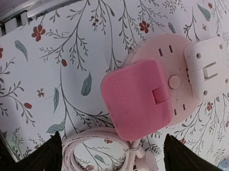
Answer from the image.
Query: What left/right and up/down correction puts the white plug at (208, 69) dead ahead of the jaws?
Result: 9.7 cm to the right, 4.7 cm up
Query: By how much should the gripper move forward to bring its tips level with the white plug at (208, 69)?
Result: 4.1 cm
Query: From the wrist cam's point of view, where is the round pale-pink socket at (172, 60) relative to the gripper's aim, horizontally and vertically?
Result: 5.9 cm to the right, 5.0 cm up
